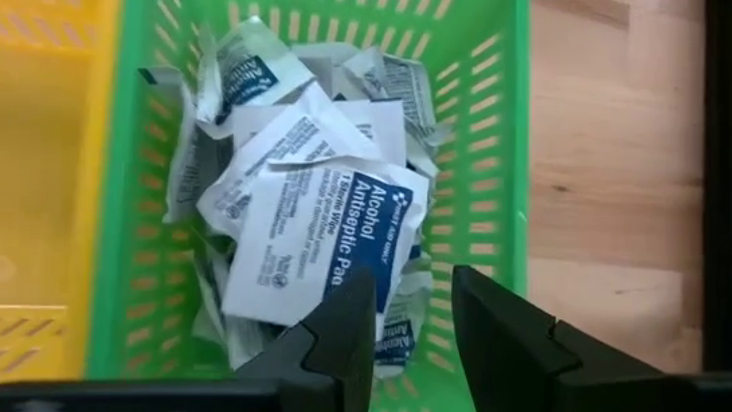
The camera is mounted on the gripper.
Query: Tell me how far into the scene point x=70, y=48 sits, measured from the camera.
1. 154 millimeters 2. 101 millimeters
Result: 1. 154 millimeters
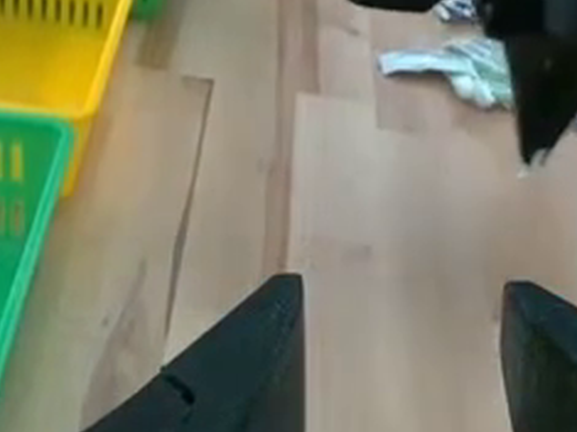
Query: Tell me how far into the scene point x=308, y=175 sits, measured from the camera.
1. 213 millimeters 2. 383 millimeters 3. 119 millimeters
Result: 2. 383 millimeters
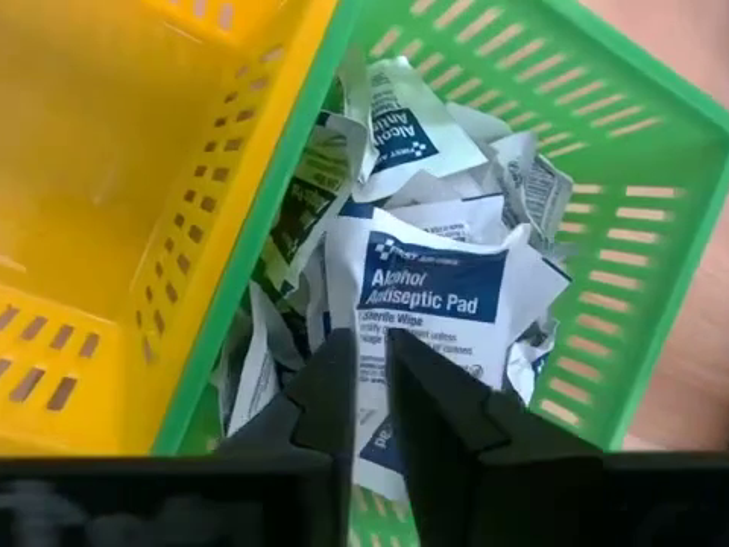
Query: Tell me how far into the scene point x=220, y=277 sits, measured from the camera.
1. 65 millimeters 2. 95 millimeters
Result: 2. 95 millimeters
